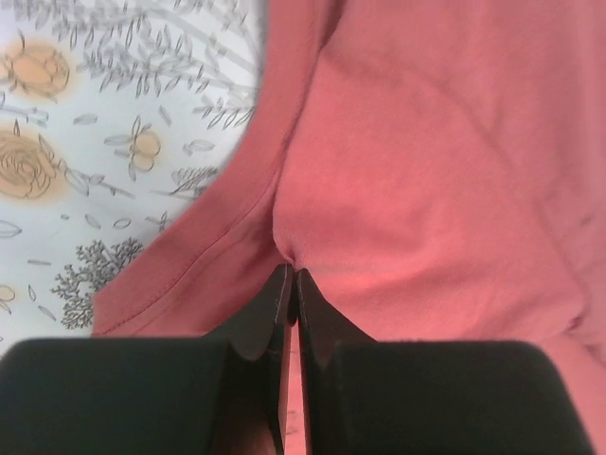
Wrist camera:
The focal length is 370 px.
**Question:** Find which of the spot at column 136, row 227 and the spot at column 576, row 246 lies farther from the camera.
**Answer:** The spot at column 576, row 246, I'd say.

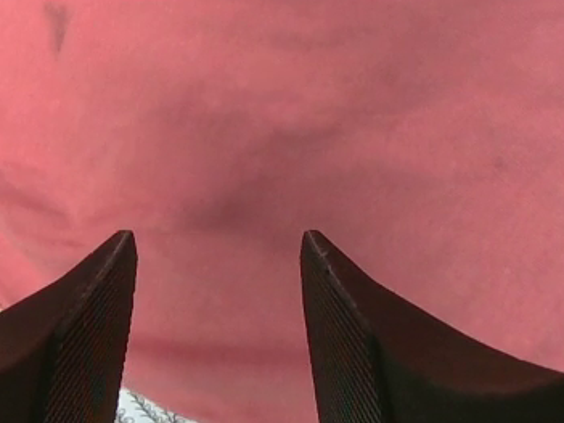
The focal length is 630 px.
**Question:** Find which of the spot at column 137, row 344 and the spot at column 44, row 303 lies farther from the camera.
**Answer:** The spot at column 137, row 344, I'd say.

